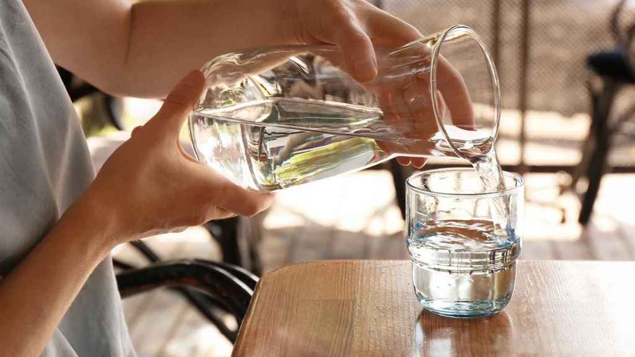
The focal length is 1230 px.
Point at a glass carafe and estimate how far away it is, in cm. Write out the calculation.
Position in the image: (344, 111)
Edges: (189, 127), (497, 92)
Size in the image = sqrt((497 - 189)**2 + (127 - 92)**2) = 310 px
Real size ~ 23.5 cm
Depth = focal length * real size / size in the image = 1230 * 23.5 / 310 = 93.2 cm
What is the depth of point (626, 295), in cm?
95.6
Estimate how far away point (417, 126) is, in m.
0.884
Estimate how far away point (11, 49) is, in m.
0.942
